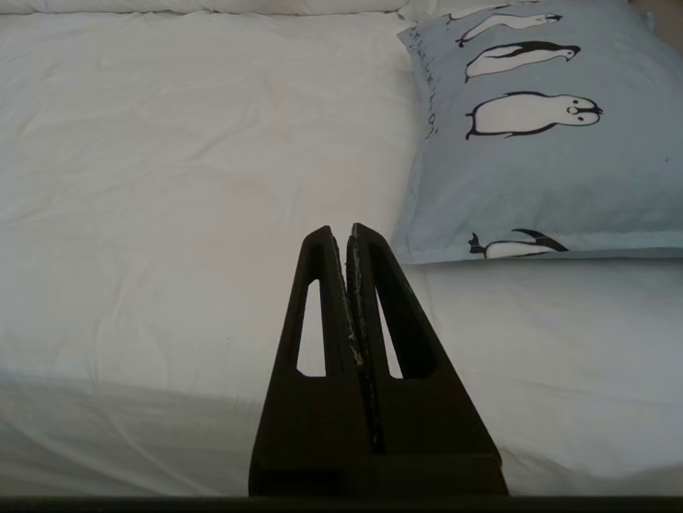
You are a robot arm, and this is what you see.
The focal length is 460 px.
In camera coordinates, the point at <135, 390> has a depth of 16in.
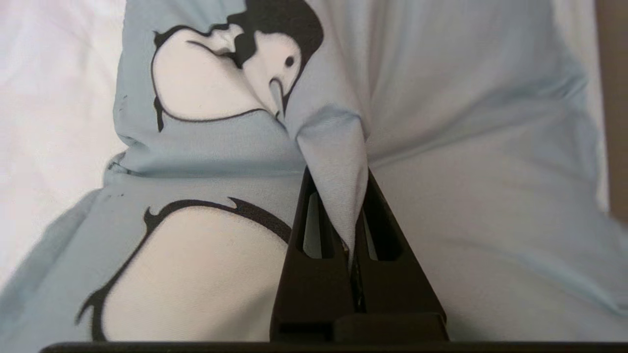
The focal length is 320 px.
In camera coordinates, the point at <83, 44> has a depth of 14in.
